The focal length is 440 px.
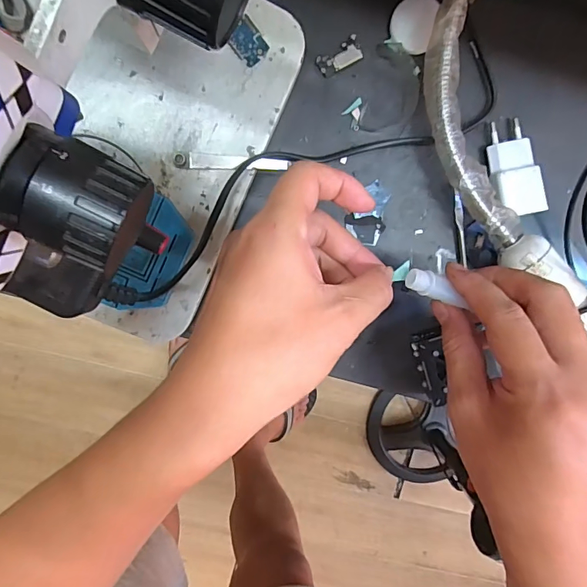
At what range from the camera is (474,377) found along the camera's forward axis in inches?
9.89

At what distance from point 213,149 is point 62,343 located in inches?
40.51

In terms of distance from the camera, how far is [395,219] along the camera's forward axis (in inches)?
13.82

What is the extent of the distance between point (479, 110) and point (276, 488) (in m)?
0.797

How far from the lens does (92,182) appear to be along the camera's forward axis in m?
0.112

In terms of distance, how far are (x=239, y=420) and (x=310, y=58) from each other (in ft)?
0.884

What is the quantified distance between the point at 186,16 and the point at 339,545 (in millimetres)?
1366

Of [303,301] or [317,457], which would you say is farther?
[317,457]

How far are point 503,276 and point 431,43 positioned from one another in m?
0.176

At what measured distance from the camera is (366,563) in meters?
1.248

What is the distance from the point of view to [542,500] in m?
0.222

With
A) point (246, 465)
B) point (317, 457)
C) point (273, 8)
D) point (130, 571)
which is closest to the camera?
point (273, 8)

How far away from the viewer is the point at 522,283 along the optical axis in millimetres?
247

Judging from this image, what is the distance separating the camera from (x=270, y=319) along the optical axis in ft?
0.650

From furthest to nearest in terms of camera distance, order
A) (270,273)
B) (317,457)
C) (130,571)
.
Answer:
(317,457) → (130,571) → (270,273)

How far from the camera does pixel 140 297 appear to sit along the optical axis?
0.225 metres

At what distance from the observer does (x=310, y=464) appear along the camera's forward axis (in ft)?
3.928

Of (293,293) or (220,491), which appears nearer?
(293,293)

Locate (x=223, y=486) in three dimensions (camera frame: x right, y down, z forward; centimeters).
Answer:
(-19.6, 53.6, 121.2)

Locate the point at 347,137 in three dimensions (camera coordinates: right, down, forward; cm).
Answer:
(4.2, -12.1, 33.9)

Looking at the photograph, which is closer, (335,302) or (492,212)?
(335,302)

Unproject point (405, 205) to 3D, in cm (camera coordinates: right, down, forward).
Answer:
(9.0, -7.1, 35.0)

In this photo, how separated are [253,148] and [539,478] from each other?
0.266 meters
